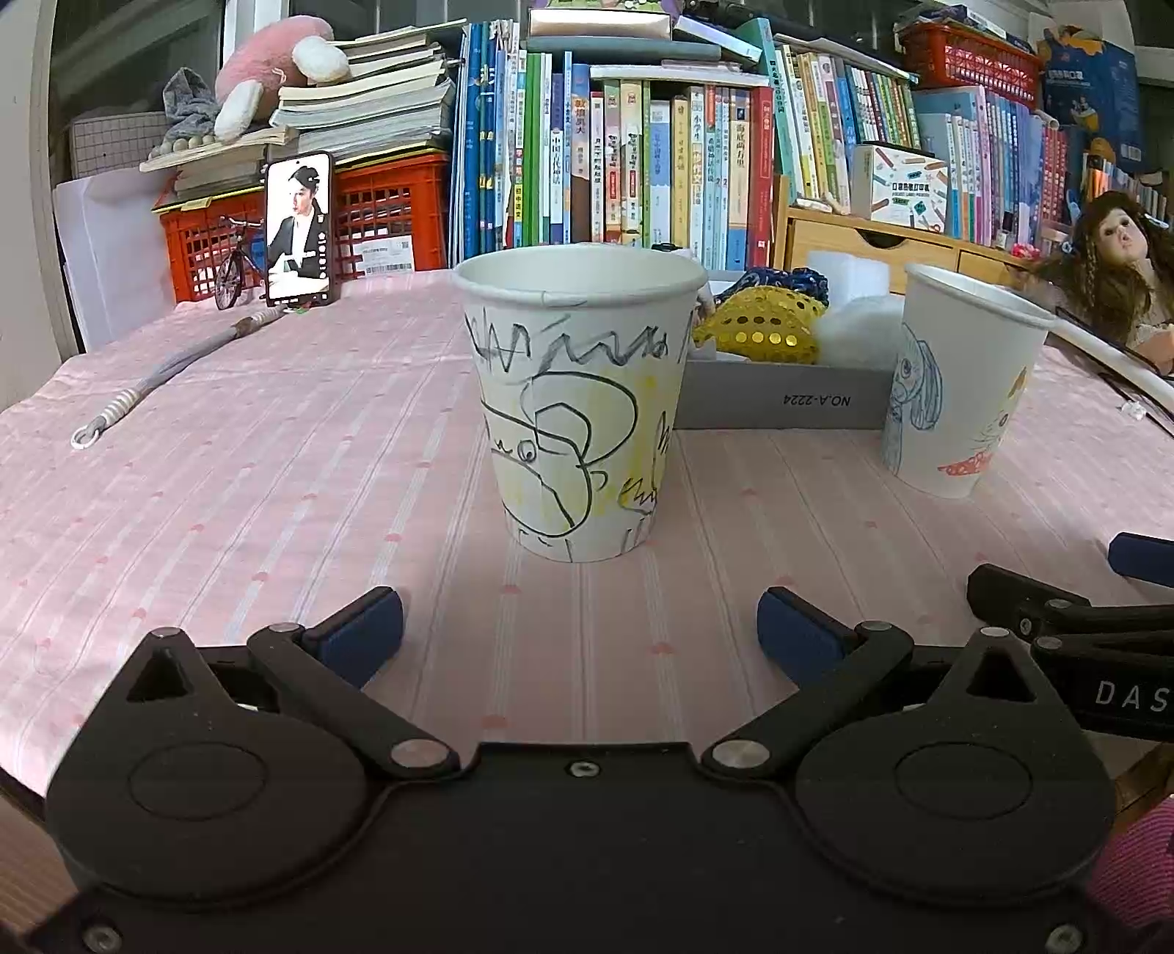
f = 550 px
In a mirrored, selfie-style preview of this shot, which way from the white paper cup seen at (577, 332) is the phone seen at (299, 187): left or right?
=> right
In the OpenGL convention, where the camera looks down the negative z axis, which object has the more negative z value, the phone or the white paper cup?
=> the phone
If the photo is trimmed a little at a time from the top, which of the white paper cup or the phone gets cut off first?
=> the phone
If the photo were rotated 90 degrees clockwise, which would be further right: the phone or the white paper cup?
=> the phone
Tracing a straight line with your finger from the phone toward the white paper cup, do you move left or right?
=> right
